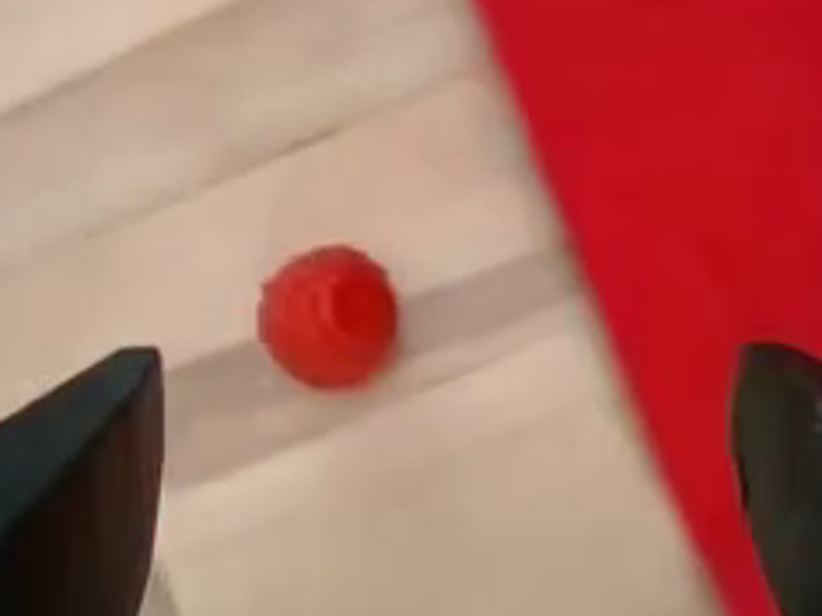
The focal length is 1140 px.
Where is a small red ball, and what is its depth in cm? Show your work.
Position in the image: (330, 316)
Edge pixels: (328, 246), (328, 390)
Span in pixels = 390 - 246 = 144 px
True span: about 2.2 cm
Distance = focal length * true span / span in pixels = 1140 * 2.2 / 144 = 17.4 cm
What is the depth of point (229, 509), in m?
0.179
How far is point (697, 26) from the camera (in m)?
0.188
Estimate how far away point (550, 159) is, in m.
0.186
